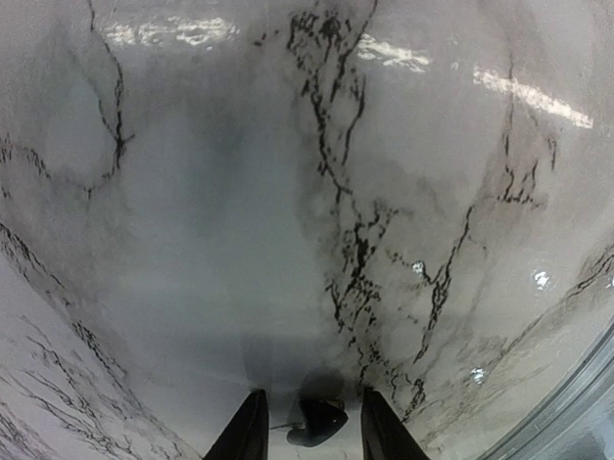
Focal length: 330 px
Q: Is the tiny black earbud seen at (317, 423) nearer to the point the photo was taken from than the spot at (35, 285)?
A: No
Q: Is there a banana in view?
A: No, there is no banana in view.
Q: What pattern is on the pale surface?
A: It has a marble-like pattern of dark, branching veins.
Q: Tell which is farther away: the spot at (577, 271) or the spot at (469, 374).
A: The spot at (469, 374)
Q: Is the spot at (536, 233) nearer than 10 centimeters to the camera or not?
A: Yes
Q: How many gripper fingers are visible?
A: Two fingers.
